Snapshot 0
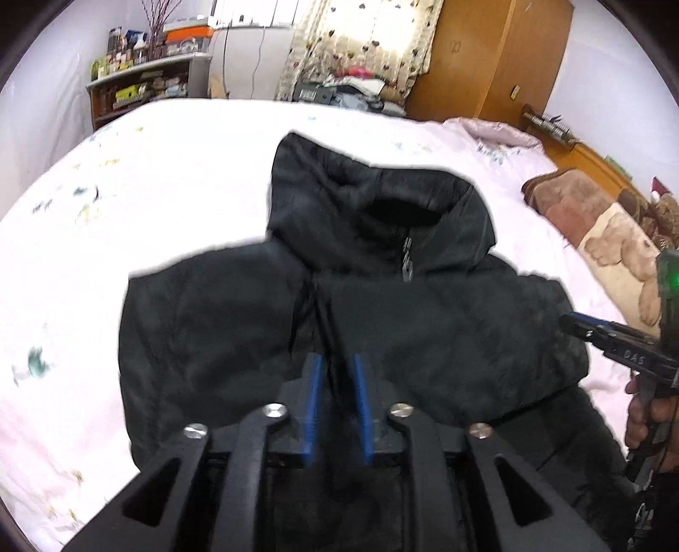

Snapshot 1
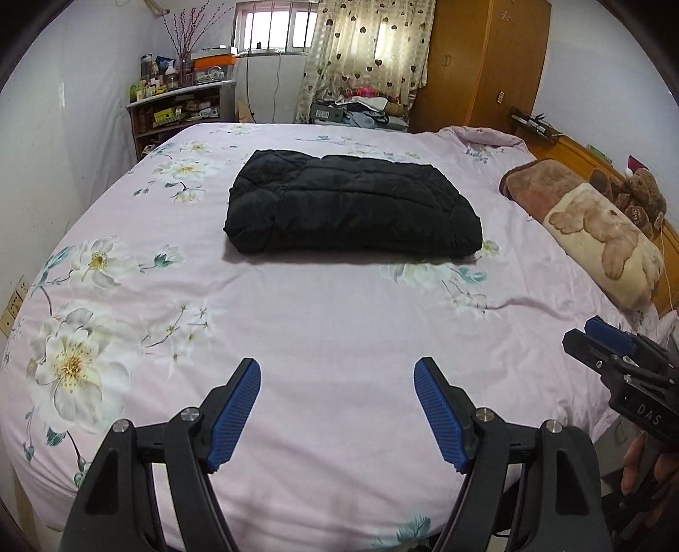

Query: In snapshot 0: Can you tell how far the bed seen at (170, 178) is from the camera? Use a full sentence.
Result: The estimated depth of the bed seen at (170, 178) from the camera is 12.3 in.
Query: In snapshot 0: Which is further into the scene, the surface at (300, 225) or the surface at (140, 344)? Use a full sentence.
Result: Out of the surface at (300, 225) and the surface at (140, 344), the one further from the camera is the surface at (300, 225).
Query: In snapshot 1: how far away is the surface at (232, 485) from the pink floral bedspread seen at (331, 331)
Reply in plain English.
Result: Straight-line distance, the pink floral bedspread seen at (331, 331) to the surface at (232, 485): 8.8 in.
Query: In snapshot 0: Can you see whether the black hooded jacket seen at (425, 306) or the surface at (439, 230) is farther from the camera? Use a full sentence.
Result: Out of the black hooded jacket seen at (425, 306) and the surface at (439, 230), the one further from the camera is the surface at (439, 230).
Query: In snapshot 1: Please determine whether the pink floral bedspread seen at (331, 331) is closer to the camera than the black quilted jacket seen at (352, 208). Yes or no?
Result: Yes
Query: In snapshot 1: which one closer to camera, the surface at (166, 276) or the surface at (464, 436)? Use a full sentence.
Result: In the comparison between the surface at (166, 276) and the surface at (464, 436), the closer to the camera is the surface at (464, 436).
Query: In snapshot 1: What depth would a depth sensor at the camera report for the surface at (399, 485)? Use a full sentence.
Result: The photo places the surface at (399, 485) at a depth of 8.3 in.
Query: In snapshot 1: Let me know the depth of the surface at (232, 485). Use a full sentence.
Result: From where the picture was taken, the surface at (232, 485) is about 7.5 in away.
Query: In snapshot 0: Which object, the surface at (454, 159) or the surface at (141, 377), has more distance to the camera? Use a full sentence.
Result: Of the two, the surface at (454, 159) and the surface at (141, 377), the farther is the surface at (454, 159).
